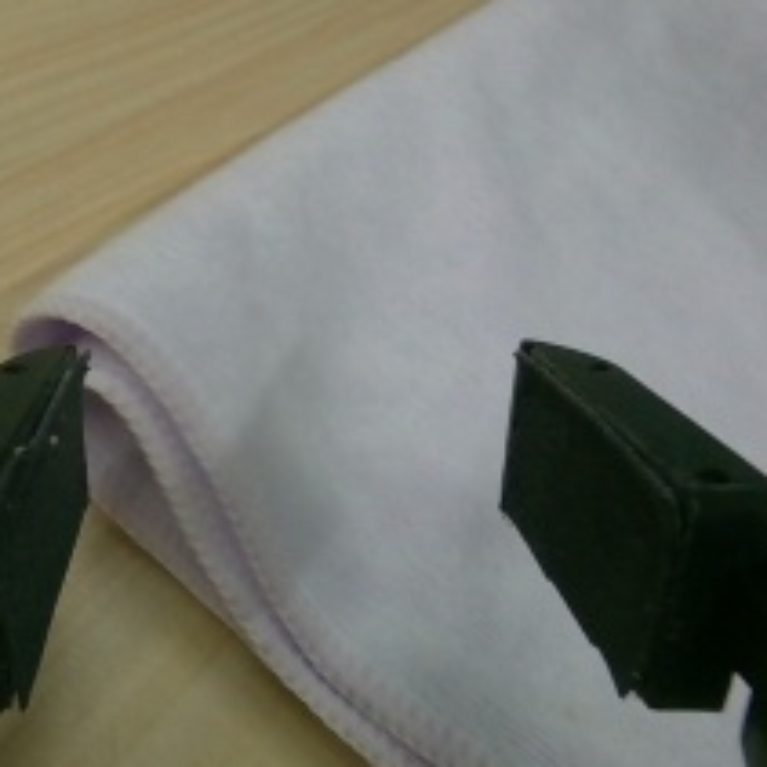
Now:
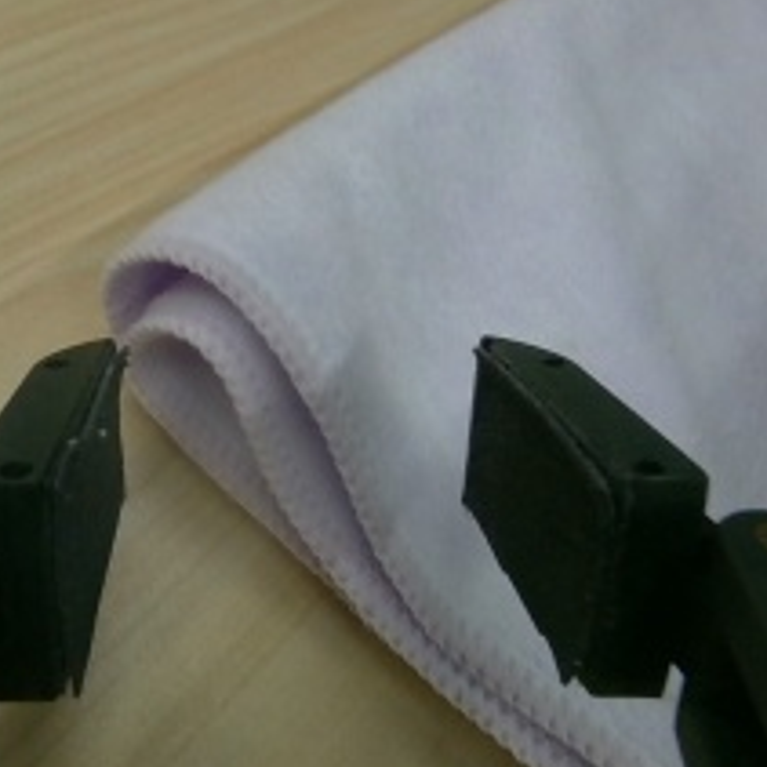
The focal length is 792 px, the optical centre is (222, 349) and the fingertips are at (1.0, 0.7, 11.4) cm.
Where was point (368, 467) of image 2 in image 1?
[257, 511]
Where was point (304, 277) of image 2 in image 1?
[198, 328]
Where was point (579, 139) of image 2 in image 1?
[488, 179]
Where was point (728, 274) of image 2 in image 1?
[633, 304]
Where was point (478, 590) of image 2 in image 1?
[370, 626]
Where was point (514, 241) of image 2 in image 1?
[420, 281]
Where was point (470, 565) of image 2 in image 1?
[364, 601]
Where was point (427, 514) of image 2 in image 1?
[319, 552]
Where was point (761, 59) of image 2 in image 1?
[676, 90]
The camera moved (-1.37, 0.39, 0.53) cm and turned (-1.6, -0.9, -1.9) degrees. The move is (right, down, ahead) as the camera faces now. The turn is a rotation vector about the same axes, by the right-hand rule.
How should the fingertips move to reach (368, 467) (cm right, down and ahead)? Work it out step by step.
Match in image 1: (257, 511)
Lens distortion: small
With the camera's turn undone = (257, 511) rotated by (1.6, 0.9, 1.9) degrees = (264, 489)
Shift in x = 264 - 368 = -104 px
Pixels from centre = 264 - 222 = 42 px
Depth = (focal length * move right - pixels from centre * move ahead) / shift = (792 * (-1.37) - 42 * 0.53) / (-104) = (-1085.04 - 22.26) / (-104) = -1107.3 / (-104) = 10.6 cm
Right of the camera = (x - centre x) * depth / focal length = (368 - 222) * 10.6 / 792 = 2.0 cm
Down from the camera = (y - centre y) * depth / focal length = (467 - 349) * 10.6 / 792 = 1.6 cm
Offset = (right, down, depth) - fingertips = (2.0, 1.6, 10.6) - (1.0, 0.7, 11.4) = (1.0, 0.9, -0.8) cm
Is that point where the fingertips would close? yes
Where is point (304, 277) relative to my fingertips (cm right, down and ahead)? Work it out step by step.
Match in image 1: (198, 328)
Lens distortion: small
With the camera's turn undone = (198, 328) rotated by (1.6, 0.9, 1.9) degrees = (212, 305)
Shift in x = 212 - 304 = -92 px
Pixels from centre = 212 - 222 = -10 px
Depth = (focal length * move right - pixels from centre * move ahead) / shift = (792 * (-1.37) - (-10) * 0.53) / (-92) = (-1085.04 - (-5.3)) / (-92) = -1079.74 / (-92) = 11.7 cm
Right of the camera = (x - centre x) * depth / focal length = (304 - 222) * 11.7 / 792 = 1.2 cm
Down from the camera = (y - centre y) * depth / focal length = (277 - 349) * 11.7 / 792 = -1.1 cm
Offset = (right, down, depth) - fingertips = (1.2, -1.1, 11.7) - (1.0, 0.7, 11.4) = (0.2, -1.8, 0.3) cm
Is that point where the fingertips would close? maybe
